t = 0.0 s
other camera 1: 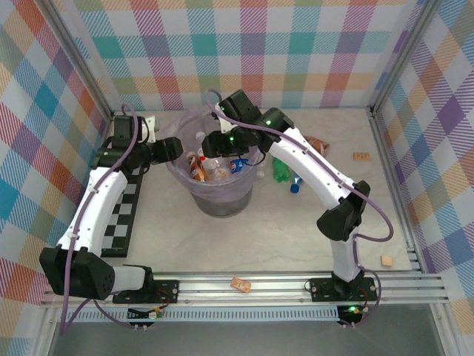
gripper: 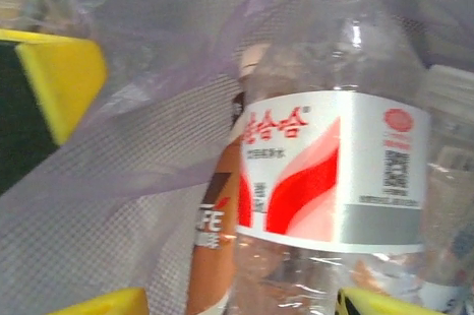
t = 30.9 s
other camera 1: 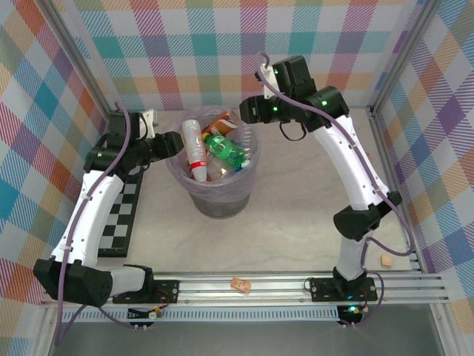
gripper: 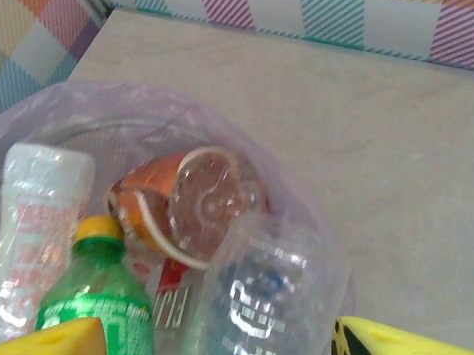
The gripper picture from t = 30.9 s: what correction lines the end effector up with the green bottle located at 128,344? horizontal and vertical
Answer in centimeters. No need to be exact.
Move 4 centimeters to the left and 8 centimeters down.
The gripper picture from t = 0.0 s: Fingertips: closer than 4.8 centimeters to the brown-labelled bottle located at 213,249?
no
